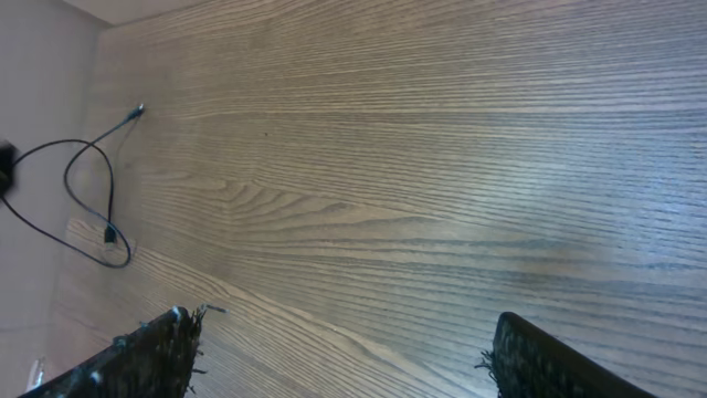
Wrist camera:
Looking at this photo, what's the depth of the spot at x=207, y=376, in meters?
Estimated at 0.445 m.
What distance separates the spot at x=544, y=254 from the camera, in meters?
About 0.259 m from the camera.
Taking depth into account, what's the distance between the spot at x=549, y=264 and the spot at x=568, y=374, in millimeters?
That's roughly 218 mm.
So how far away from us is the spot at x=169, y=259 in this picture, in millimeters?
Around 511 mm.
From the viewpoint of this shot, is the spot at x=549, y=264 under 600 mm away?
yes
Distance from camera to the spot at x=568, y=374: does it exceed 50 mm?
yes
